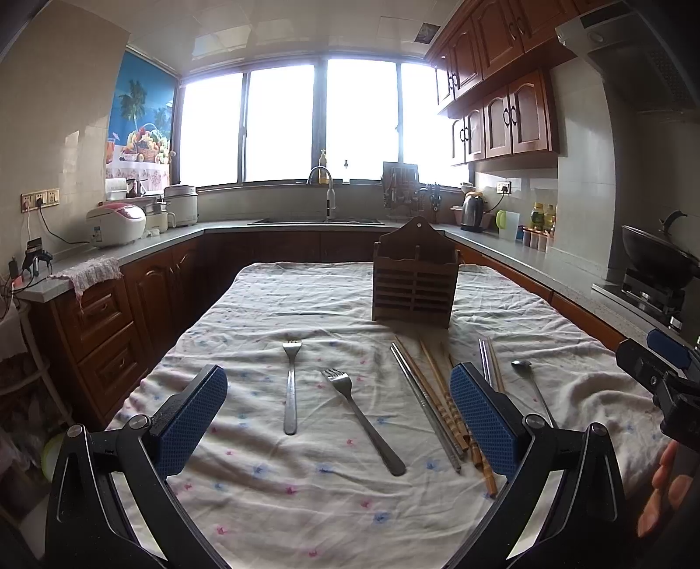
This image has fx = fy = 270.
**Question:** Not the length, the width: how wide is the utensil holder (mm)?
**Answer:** Approx. 146 mm.

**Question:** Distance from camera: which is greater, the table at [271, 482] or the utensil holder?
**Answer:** The utensil holder.

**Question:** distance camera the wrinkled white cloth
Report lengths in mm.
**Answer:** Approx. 168 mm.

